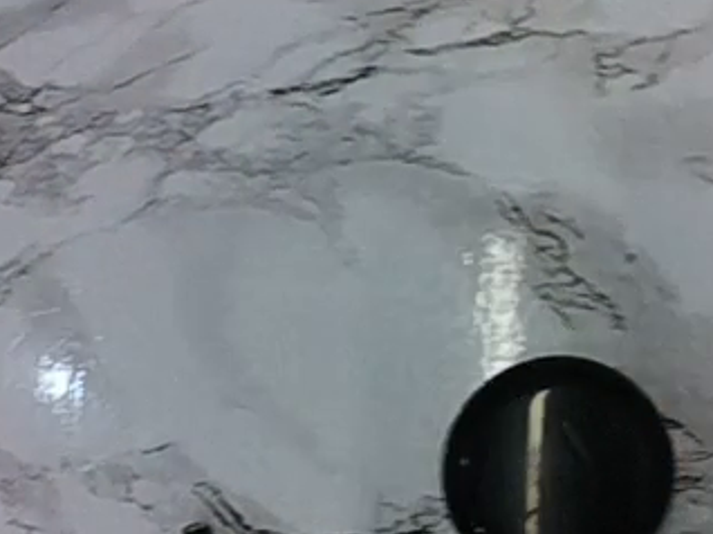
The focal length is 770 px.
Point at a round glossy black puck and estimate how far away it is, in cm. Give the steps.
Location: (559, 470)
Opposite edges: (442, 471), (673, 471)
Size in pixels = 673 - 442 = 231 px
Actual size ≈ 4.8 cm
Distance = focal length * actual size / size in pixels = 770 * 4.8 / 231 = 16.0 cm
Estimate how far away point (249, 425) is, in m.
0.183
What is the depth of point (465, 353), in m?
0.180
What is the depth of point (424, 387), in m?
0.179
